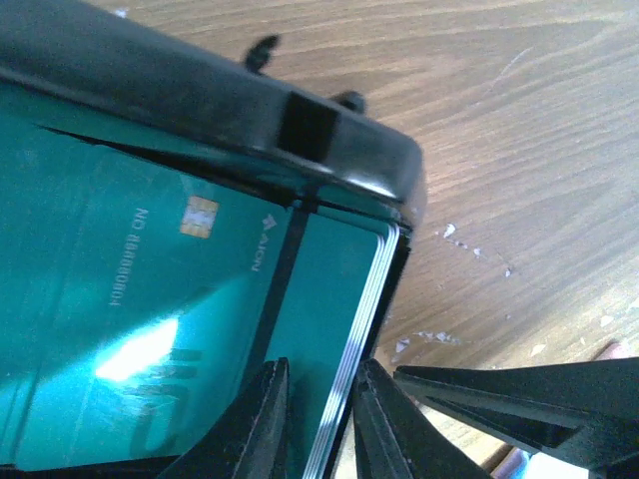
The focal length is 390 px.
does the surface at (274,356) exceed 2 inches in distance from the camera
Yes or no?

Yes.

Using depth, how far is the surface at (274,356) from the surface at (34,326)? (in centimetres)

6.5 centimetres.

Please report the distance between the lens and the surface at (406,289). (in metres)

0.154 metres.

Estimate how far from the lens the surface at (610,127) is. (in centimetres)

17.9 centimetres.

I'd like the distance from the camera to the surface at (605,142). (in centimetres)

18.0 centimetres.

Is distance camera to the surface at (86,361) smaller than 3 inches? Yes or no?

No.

